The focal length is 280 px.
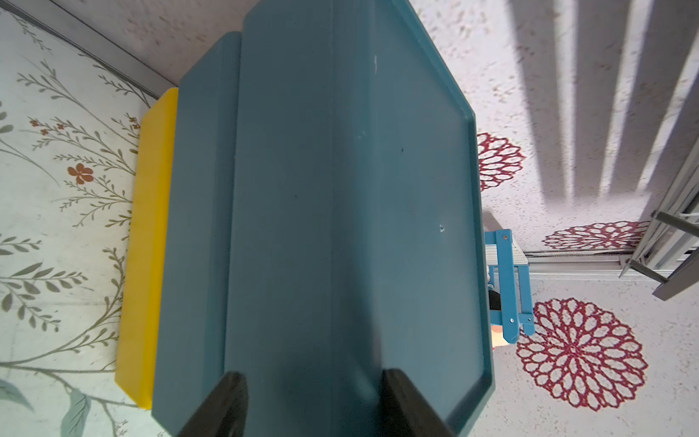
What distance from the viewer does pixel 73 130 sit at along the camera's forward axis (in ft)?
0.619

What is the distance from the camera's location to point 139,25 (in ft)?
0.719

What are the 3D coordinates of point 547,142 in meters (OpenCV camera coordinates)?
(0.228, -0.082, 0.359)

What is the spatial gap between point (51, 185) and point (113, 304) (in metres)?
0.090

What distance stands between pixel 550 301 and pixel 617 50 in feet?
2.167

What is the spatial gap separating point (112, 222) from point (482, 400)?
28.6 centimetres

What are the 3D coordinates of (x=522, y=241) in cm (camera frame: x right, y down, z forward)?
(39.5, 5.2, 70.2)

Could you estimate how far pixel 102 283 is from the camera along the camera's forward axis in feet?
0.634

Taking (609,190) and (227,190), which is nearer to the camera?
(227,190)

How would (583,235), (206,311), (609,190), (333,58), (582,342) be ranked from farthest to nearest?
(582,342)
(583,235)
(609,190)
(206,311)
(333,58)

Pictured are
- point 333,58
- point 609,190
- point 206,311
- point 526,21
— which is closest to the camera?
point 333,58

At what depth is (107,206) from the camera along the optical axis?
20.0 cm

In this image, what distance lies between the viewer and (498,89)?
0.963ft

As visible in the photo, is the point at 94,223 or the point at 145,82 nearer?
the point at 94,223

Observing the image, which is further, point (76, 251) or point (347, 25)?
point (76, 251)

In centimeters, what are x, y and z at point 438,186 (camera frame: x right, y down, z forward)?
(5.0, -1.7, 17.1)

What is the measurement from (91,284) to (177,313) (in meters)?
0.106

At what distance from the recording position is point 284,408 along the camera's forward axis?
8.5 centimetres

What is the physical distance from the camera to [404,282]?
4.82 inches

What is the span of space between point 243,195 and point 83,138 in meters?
0.173

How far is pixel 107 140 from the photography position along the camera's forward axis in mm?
206

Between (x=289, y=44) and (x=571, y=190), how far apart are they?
49.2 cm

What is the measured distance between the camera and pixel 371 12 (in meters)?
0.112
